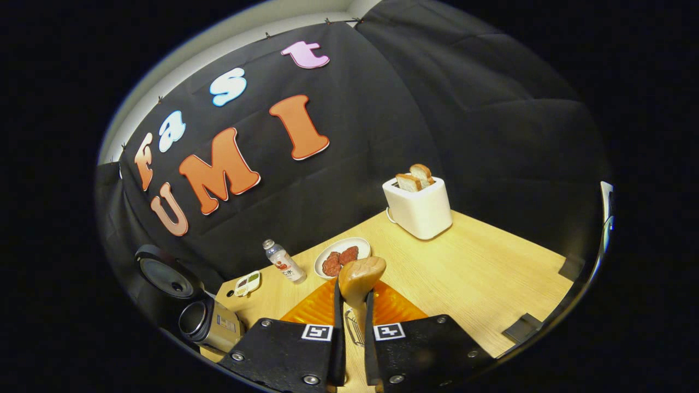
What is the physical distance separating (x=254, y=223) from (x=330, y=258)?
1.316 ft

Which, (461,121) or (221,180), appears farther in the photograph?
(221,180)

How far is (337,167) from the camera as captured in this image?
2.370ft

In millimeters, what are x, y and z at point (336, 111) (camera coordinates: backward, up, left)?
(-654, 433, 60)

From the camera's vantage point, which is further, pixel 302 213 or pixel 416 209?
pixel 302 213

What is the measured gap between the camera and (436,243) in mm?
419

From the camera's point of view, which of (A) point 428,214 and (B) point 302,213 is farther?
(B) point 302,213

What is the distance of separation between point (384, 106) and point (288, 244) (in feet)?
2.806

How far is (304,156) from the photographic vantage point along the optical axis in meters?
0.681

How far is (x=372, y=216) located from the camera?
0.820m

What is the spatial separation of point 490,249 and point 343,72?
92.7 centimetres

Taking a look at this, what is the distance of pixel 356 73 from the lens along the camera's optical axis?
61.2cm

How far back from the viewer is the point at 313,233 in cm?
77.6

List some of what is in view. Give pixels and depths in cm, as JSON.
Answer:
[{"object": "wooden spoon", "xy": [360, 279], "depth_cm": 10.5}]

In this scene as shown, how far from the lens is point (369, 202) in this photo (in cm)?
79.9

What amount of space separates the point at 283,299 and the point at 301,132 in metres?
0.711

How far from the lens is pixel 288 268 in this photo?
500 mm

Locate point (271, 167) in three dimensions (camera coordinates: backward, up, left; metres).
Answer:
(-0.657, 0.154, 0.328)
